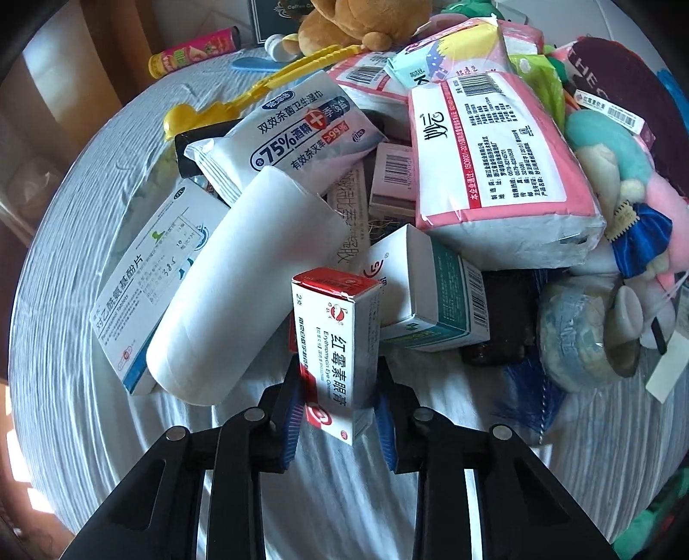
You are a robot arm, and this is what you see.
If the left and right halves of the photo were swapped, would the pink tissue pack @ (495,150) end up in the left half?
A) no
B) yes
B
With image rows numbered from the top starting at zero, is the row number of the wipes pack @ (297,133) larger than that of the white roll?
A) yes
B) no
B
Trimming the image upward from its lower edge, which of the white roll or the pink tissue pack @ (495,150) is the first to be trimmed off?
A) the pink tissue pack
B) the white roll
B
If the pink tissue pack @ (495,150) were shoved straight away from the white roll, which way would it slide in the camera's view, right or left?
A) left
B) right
B
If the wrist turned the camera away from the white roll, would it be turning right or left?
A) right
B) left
A
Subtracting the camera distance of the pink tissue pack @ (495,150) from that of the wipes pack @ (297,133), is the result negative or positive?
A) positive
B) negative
A
